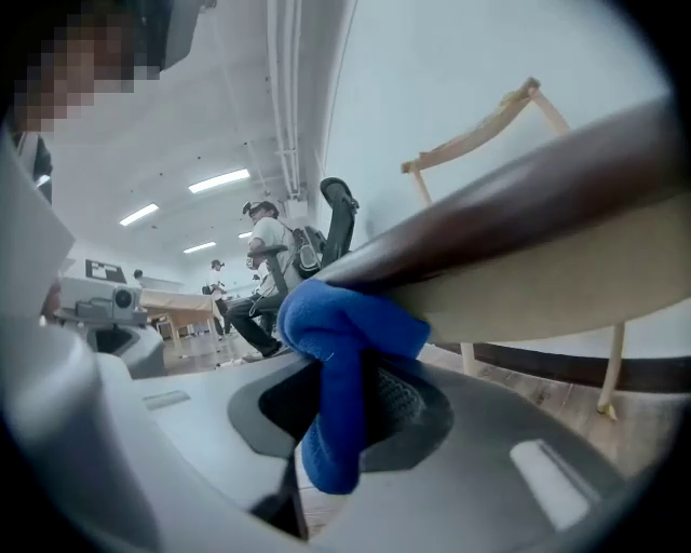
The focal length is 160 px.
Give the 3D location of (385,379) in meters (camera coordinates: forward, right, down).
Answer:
(0.073, 0.021, 0.056)

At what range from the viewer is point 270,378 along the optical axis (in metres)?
0.060

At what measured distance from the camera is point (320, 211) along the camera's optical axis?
10.748ft

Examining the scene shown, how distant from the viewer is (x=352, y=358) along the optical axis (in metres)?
0.085

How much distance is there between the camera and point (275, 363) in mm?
74

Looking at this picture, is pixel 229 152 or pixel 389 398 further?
pixel 229 152

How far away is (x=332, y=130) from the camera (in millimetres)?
1487

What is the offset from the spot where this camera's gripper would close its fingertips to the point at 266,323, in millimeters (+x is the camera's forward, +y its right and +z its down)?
(1082, -621, 367)

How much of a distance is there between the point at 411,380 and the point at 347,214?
101.5 centimetres

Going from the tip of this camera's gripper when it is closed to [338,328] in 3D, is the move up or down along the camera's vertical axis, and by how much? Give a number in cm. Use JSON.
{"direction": "up", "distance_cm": 2.1}

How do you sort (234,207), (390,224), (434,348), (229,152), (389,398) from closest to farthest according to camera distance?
(389,398) < (434,348) < (390,224) < (229,152) < (234,207)

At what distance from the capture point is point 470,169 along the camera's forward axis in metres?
0.384

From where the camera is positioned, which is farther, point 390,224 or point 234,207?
point 234,207

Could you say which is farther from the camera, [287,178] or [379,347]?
[287,178]

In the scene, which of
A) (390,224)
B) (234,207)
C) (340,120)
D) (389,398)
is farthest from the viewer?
(234,207)

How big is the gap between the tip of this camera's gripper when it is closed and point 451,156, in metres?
0.488

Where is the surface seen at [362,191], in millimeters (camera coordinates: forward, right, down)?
(1201, 135, -621)

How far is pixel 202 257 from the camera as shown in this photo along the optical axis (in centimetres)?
446.6

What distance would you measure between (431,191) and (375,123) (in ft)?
2.025

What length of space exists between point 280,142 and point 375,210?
216.3 cm

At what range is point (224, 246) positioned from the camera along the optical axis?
4781mm

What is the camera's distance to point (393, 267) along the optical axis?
84 millimetres

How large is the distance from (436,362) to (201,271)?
248.96 inches

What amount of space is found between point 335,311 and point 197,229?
6480 mm

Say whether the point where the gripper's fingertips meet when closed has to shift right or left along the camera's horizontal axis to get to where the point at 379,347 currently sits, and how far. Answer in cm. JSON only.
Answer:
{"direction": "right", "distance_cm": 2.7}

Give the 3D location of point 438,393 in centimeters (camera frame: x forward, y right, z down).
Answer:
(5.1, 3.8, 4.9)

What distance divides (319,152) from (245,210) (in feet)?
5.734
